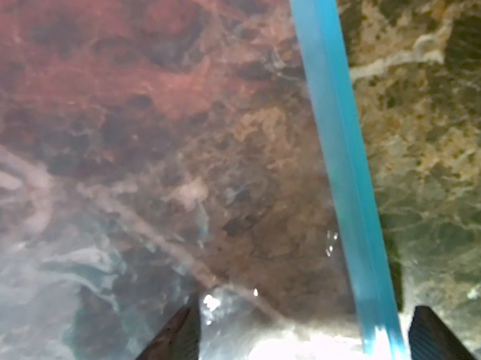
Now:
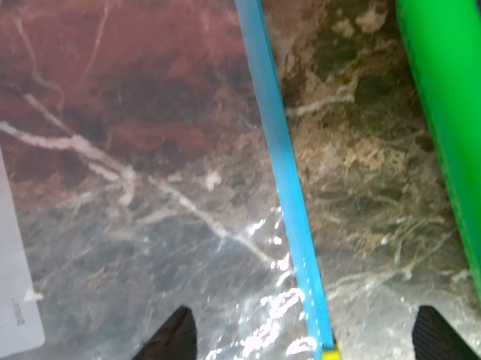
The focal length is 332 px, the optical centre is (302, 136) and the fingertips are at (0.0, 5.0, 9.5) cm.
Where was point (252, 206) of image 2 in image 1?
[261, 236]
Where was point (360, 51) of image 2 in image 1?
out of view
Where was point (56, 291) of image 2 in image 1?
out of view
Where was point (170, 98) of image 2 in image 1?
[112, 43]
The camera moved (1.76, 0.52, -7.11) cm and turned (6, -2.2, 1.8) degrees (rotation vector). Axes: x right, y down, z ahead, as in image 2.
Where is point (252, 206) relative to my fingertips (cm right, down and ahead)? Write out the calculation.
Match in image 1: (261, 236)
Lens distortion: small
With the camera's turn undone = (261, 236) rotated by (-6, 2.2, -1.8) degrees = (276, 276)
Parallax in y = 276 - 206 = 70 px
Pixels from centre = 276 - 136 = 140 px
Depth = (focal length · move down - pixels from centre · move ahead) / parallax = (332 · 0.52 - 140 · (-7.11)) / 70 = (172.64 - (-995.4)) / 70 = 1168.04 / 70 = 16.7 cm
Right of the camera ≈ -2.5 cm
Down from the camera ≈ 3.3 cm
Offset = (right, down, depth) - fingertips = (-2.5, 3.3, 16.7) - (0.0, 5.0, 9.5) = (-2.5, -1.7, 7.2) cm
Would the fingertips close on that exact spot? no
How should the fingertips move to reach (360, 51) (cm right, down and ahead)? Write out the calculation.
Match in image 1: out of view, so can't triangulate
Estimated depth ≈ 16.6 cm
Right of the camera ≈ 2.9 cm
Down from the camera ≈ -4.0 cm
Offset = (right, down, depth) - fingertips = (2.9, -4.0, 16.6) - (0.0, 5.0, 9.5) = (2.9, -9.0, 7.1) cm
Would the fingertips close on that exact spot? no
